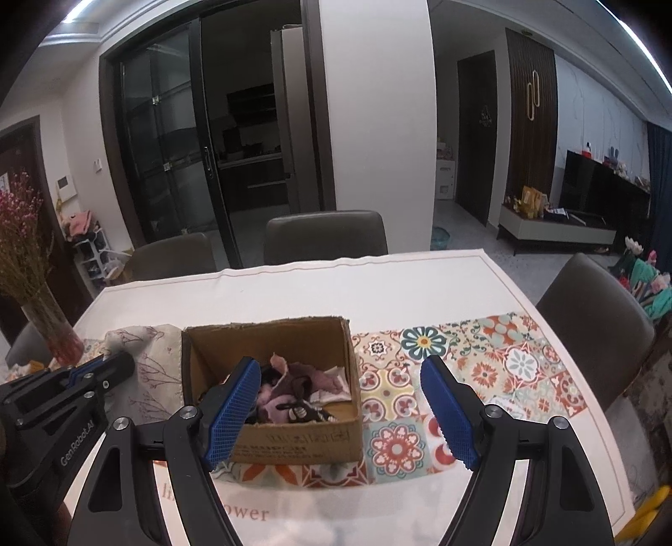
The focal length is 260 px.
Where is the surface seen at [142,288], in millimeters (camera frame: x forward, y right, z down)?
(727, -705, -4)

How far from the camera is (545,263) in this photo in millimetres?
1964

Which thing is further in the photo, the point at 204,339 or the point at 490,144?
the point at 490,144

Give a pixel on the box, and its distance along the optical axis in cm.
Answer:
[294,437], 22.5 cm

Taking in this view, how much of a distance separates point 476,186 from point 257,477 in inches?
134.17

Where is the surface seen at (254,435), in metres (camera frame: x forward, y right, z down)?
(0.223, -0.086, 0.148)

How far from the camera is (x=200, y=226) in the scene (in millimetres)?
1646

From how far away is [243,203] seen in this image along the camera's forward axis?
334.1 cm

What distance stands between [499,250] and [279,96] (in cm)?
231.4

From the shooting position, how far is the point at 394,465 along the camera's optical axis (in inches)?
11.64

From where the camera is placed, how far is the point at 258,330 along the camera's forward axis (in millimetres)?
335

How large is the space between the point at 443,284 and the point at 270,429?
1.781 ft

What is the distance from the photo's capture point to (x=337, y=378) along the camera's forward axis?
1.252 feet

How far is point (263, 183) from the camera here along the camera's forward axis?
320.5 centimetres

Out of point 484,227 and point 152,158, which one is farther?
point 484,227

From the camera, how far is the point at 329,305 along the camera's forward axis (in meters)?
0.590

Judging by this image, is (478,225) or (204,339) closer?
(204,339)

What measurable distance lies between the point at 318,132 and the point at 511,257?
80.06 inches

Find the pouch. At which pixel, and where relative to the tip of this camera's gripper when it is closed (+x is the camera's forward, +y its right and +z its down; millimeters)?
(147,357), offset (19, -143, 14)
